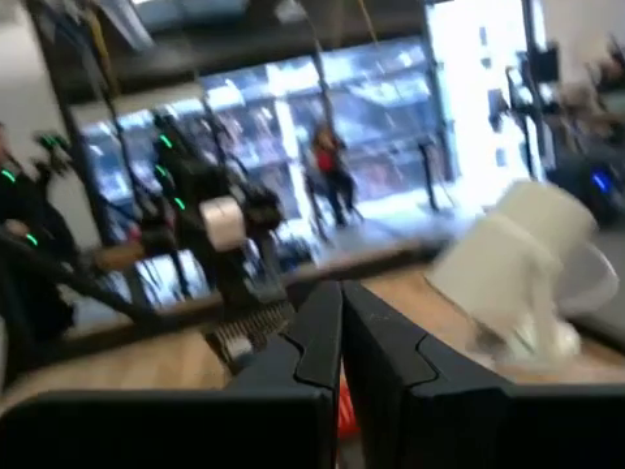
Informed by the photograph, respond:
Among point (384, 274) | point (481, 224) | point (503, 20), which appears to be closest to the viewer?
point (481, 224)

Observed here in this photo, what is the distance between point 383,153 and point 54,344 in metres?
3.900

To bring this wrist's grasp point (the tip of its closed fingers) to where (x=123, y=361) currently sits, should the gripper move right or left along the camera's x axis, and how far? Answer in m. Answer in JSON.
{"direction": "left", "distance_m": 0.303}

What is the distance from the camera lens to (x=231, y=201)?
1.840 ft

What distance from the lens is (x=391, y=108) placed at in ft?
13.987

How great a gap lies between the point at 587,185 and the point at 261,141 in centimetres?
278.8

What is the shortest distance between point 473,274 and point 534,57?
153.31 inches

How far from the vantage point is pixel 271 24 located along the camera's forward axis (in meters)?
3.987

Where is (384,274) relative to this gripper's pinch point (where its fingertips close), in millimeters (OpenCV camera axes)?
(123, 55, 672)

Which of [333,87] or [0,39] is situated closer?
[0,39]

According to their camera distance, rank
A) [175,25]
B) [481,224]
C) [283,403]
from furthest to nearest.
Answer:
1. [175,25]
2. [481,224]
3. [283,403]

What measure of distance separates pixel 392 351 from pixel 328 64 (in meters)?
4.368

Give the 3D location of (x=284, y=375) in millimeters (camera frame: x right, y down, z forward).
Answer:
(-4, 20, 61)

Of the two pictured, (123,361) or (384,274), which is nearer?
(123,361)

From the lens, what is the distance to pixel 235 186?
0.580 meters

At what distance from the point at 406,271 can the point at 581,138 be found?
340.1cm

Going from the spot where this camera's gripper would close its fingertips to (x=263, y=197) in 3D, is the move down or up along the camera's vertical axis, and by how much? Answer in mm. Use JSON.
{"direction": "up", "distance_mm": 69}

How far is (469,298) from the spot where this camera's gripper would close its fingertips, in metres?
0.345

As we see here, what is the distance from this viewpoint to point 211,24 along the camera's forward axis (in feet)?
12.819

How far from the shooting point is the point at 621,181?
3.230m

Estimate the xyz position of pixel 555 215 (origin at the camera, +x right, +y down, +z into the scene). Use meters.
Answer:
(0.235, -0.018, 0.410)

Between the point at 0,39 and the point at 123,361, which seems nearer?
the point at 123,361

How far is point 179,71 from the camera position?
3.911 m

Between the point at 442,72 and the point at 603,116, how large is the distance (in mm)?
1612

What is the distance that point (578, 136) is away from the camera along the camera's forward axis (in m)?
3.414

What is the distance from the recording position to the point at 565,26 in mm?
3902

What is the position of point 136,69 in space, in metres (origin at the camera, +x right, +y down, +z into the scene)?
(-1.637, -1.527, 3.863)
